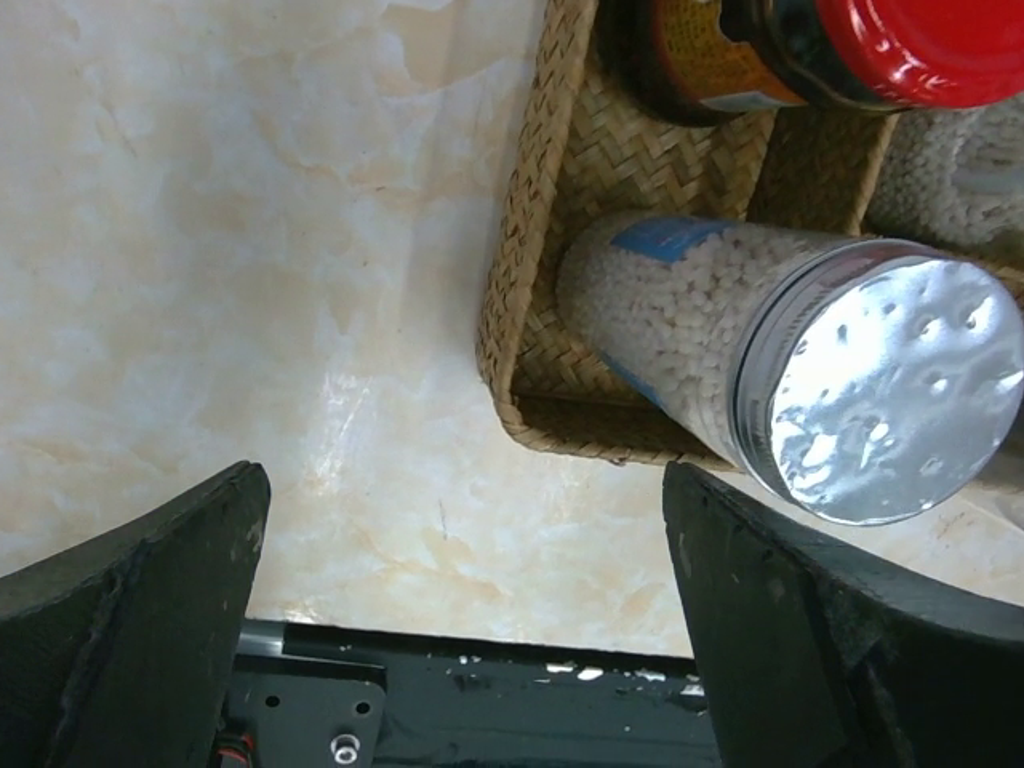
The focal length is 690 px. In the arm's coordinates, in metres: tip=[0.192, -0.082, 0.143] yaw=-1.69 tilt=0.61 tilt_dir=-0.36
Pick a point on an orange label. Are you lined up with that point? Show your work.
Orange label: pixel (722, 76)
Going straight down, the gripper lands at: (408, 342)
Gap right in the picture ≈ 0.079 m
Gap up in the picture ≈ 0.089 m
Picture right, in the arm's axes = (cos(yaw), sin(yaw)) = (cos(-1.69), sin(-1.69)) = (-0.119, -0.993)
Picture up, in the arm's axes = (-sin(yaw), cos(yaw)) = (0.993, -0.119)
Move = gap right * picture right + gap up * picture up = 0.079 * (-0.119, -0.993) + 0.089 * (0.993, -0.119) = (0.079, -0.089) m
Target = tip + move = (0.192, -0.082) + (0.079, -0.089) = (0.271, -0.171) m
Length of the move = sqrt(0.079^2 + (-0.089)^2) = 0.119 m
Lined up (within 0.02 m)? 0.119 >= 0.02, so no
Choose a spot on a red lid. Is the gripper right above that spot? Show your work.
Red lid: pixel (938, 52)
Going straight down, the gripper lands at: (408, 342)
Gap right in the picture ≈ 0.089 m
Gap up in the picture ≈ 0.085 m
Picture right, in the arm's axes = (cos(yaw), sin(yaw)) = (cos(-1.69), sin(-1.69)) = (-0.119, -0.993)
Picture up, in the arm's axes = (-sin(yaw), cos(yaw)) = (0.993, -0.119)
Move = gap right * picture right + gap up * picture up = 0.089 * (-0.119, -0.993) + 0.085 * (0.993, -0.119) = (0.074, -0.098) m
Target = tip + move = (0.192, -0.082) + (0.074, -0.098) = (0.266, -0.180) m
Length of the move = sqrt(0.074^2 + (-0.098)^2) = 0.123 m
Lined up (within 0.02 m)? 0.123 >= 0.02, so no
